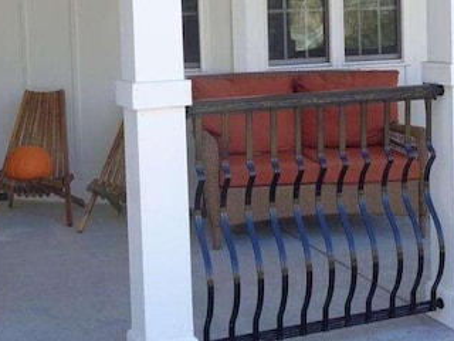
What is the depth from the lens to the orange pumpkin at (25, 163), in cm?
464.1
